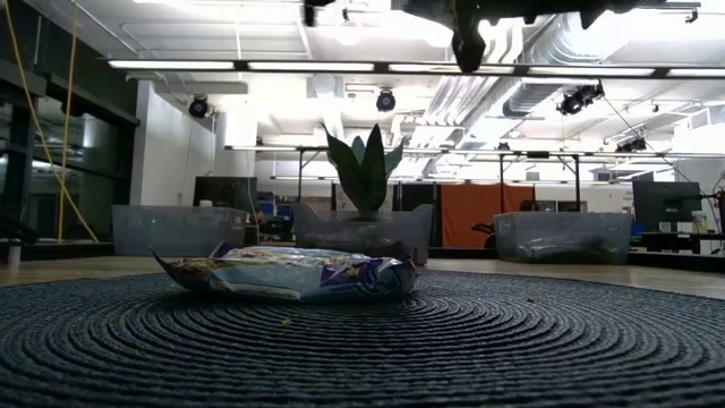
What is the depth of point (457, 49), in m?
0.490
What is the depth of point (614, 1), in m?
0.412
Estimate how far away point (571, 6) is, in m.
0.405
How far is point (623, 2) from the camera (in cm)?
41.0
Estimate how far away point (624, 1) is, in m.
0.408
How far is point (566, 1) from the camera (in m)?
0.399
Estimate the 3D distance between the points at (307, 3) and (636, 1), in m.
0.409
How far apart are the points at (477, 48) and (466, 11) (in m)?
0.047
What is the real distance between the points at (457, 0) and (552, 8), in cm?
11.0
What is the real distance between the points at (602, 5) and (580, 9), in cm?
2.9
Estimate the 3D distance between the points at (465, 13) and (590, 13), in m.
0.135
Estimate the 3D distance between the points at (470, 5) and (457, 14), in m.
0.024
